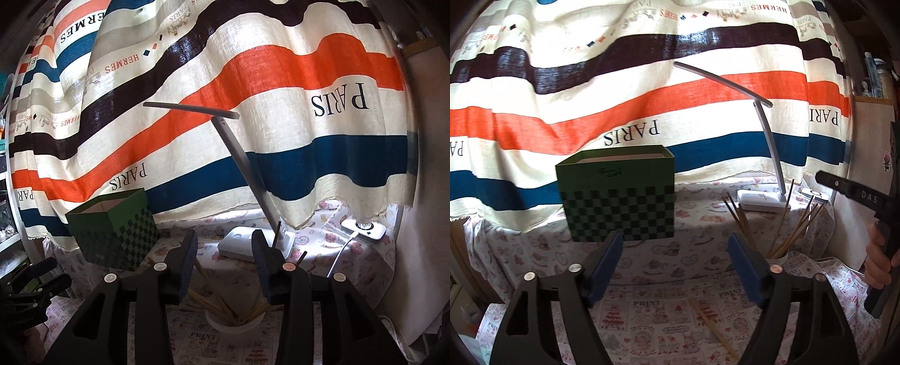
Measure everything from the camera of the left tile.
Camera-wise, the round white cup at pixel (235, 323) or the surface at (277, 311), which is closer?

round white cup at pixel (235, 323)

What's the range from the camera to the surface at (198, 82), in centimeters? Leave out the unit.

26.7

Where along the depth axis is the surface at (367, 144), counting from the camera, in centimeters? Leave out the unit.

14.8

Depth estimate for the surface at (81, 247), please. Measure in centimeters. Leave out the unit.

28.3

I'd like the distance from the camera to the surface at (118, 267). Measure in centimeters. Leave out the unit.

27.8

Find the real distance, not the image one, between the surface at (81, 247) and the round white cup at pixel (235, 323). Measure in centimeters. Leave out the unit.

36.5

